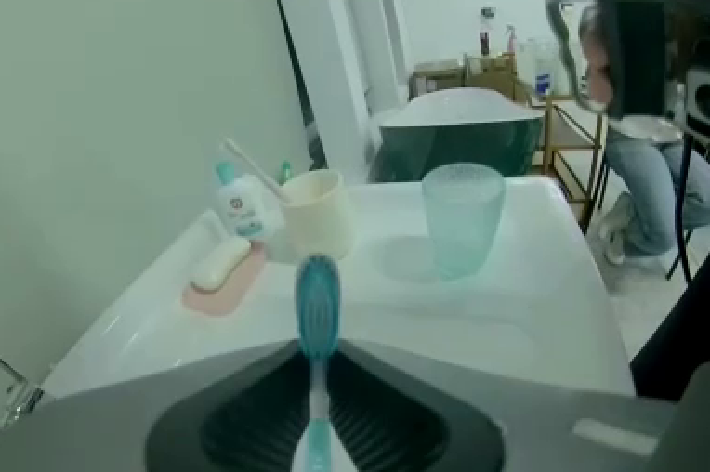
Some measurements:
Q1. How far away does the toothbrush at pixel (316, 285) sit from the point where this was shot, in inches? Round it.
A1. 4 inches

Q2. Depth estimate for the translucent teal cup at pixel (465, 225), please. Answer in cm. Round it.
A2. 24 centimeters

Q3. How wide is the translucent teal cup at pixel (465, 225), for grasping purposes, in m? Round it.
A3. 0.07 meters

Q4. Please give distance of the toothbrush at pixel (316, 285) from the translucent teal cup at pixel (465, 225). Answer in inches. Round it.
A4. 8 inches

